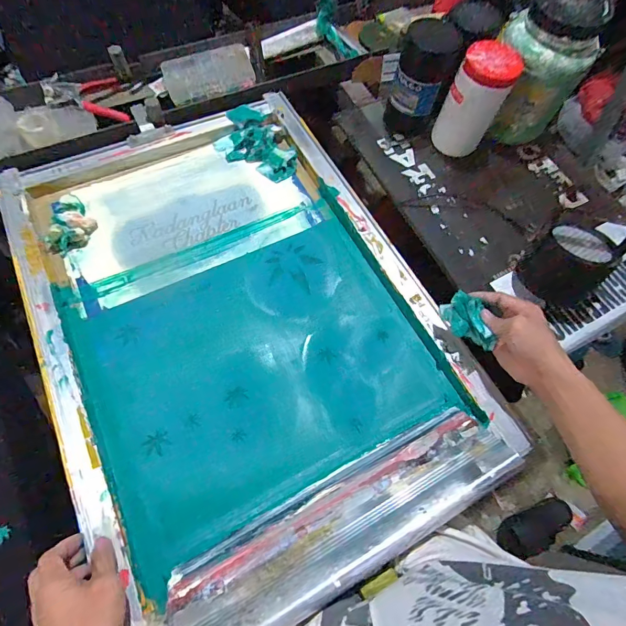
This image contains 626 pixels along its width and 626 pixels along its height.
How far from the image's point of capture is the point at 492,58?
0.616 m

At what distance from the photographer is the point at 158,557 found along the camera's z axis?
0.429m

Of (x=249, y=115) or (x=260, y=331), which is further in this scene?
(x=249, y=115)

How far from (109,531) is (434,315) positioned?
0.493 metres

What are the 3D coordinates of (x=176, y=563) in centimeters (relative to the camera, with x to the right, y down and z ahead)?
(-15.5, 28.6, 42.8)

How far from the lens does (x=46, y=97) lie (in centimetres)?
70.1

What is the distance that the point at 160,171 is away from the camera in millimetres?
690

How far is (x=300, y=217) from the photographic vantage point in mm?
655

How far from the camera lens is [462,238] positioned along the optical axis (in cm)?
67.8

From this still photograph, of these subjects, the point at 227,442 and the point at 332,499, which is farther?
the point at 227,442

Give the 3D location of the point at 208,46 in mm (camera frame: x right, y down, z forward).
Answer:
(-222, -566, 798)

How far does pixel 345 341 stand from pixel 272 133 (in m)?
0.425

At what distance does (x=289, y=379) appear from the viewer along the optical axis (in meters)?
0.531

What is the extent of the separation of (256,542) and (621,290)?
712 millimetres

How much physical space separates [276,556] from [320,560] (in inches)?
1.91

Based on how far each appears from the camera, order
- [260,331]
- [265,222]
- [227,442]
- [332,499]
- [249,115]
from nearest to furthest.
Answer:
[332,499] < [227,442] < [260,331] < [265,222] < [249,115]

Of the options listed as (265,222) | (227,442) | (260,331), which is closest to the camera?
(227,442)

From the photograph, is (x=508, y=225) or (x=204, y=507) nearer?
(x=204, y=507)

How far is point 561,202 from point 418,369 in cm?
48.4

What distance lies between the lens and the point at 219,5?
771 mm

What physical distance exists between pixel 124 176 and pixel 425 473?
0.684m

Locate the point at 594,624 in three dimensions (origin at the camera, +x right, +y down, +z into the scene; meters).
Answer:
(0.163, 0.180, 0.217)

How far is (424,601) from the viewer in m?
0.309
